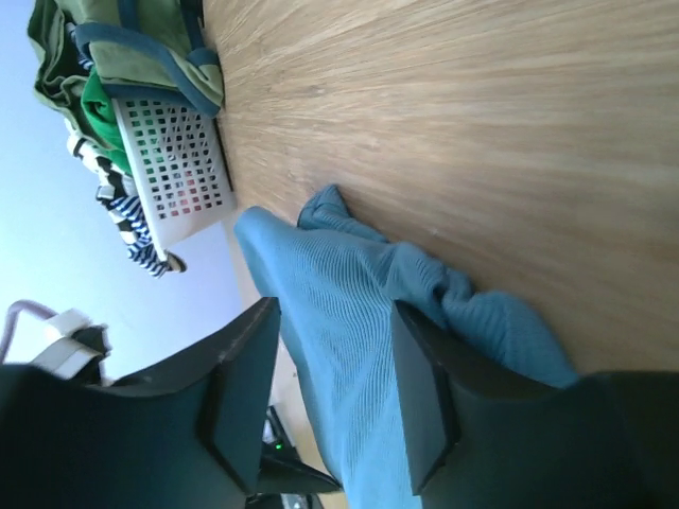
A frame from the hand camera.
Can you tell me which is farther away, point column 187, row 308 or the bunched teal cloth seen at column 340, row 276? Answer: Point column 187, row 308.
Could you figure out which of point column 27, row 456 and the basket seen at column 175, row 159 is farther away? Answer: The basket seen at column 175, row 159.
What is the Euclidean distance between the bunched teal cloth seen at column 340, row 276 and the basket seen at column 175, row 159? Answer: 38.7cm.
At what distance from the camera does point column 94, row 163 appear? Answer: 54.0cm.
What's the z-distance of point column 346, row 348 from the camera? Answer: 17.6cm.
